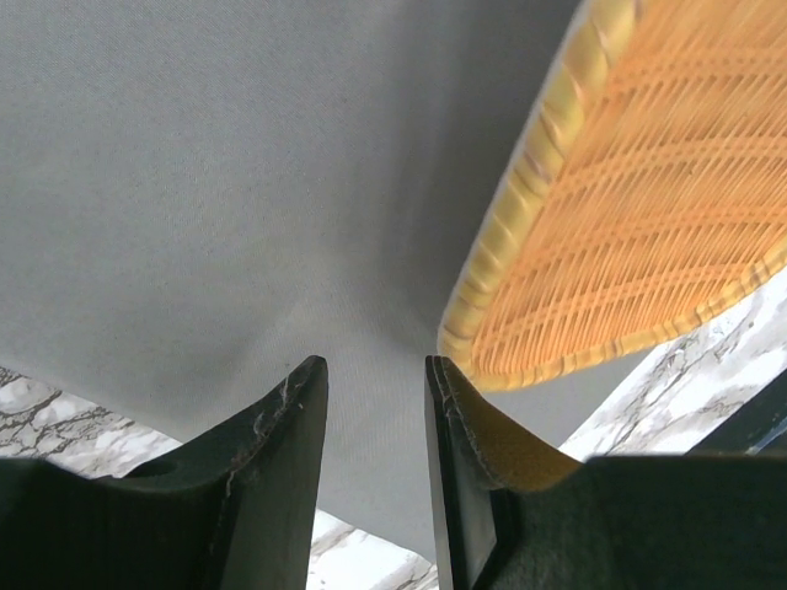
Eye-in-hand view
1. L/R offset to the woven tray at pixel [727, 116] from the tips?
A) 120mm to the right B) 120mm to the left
A)
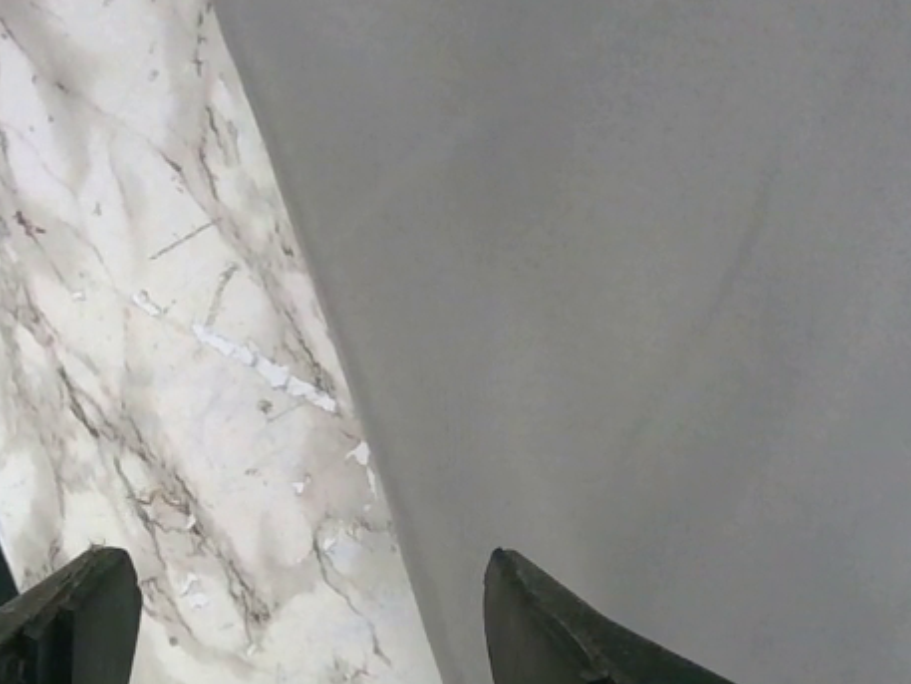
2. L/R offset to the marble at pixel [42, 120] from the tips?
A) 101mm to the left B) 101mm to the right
A)
